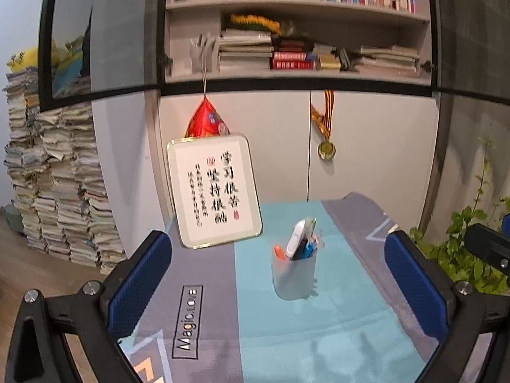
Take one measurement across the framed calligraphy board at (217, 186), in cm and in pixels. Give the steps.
True span ≈ 19.8 cm
Edge pixels: (170, 194), (254, 180)
Span in the image = √((254 - 170)² + (194 - 180)²) = 85 px
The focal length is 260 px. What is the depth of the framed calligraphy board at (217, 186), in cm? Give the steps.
Depth = focal length × true span / span in the image = 260 × 19.8 / 85 = 60.6 cm
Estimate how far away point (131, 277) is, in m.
0.07
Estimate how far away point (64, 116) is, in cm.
78.7
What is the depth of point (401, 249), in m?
0.09
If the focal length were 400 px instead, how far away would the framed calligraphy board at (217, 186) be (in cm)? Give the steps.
Depth = focal length × true span / span in the image = 400 × 19.8 / 85 = 93.2 cm
